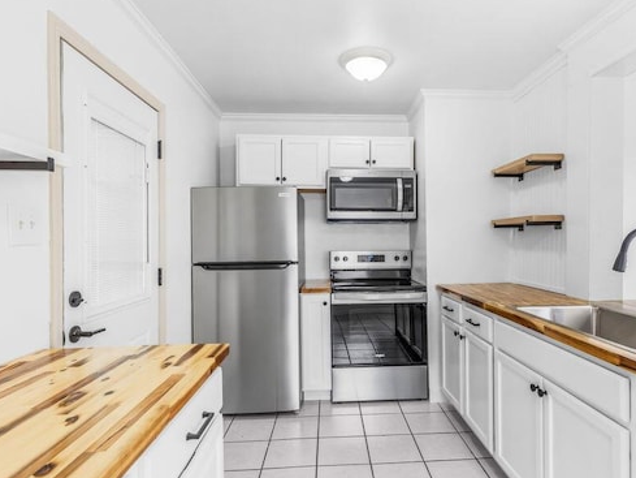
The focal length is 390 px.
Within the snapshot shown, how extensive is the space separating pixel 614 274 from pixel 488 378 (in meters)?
0.94

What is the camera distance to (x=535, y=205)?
2.77 m

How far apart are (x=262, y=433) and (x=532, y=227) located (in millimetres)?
2392

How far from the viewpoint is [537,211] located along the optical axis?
2737mm

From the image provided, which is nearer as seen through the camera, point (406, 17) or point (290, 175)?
point (406, 17)

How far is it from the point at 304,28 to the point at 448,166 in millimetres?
1521

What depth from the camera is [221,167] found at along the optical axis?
12.2ft

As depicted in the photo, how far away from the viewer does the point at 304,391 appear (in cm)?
301

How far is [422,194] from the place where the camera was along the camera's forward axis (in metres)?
3.18

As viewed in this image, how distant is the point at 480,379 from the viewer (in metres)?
2.15

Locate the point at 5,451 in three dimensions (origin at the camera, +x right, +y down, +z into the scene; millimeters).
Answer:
(-524, 359, 692)

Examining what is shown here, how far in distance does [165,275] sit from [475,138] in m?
2.50

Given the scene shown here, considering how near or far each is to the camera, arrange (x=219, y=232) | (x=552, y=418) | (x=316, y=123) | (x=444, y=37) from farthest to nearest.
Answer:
(x=316, y=123) → (x=219, y=232) → (x=444, y=37) → (x=552, y=418)

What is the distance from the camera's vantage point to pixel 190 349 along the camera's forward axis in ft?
4.35

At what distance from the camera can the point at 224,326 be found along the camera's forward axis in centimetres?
284

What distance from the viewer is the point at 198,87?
3.02 m

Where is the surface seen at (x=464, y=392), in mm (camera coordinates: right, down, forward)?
(936, 975, 2387)

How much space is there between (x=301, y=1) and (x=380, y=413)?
103 inches

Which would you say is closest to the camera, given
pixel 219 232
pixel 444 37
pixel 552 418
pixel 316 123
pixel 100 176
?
pixel 552 418

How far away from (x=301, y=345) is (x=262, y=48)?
207 cm

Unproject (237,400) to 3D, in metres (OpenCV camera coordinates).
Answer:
(-0.57, 1.16, 2.83)

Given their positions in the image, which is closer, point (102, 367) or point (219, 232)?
point (102, 367)

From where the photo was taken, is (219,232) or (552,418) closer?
(552,418)
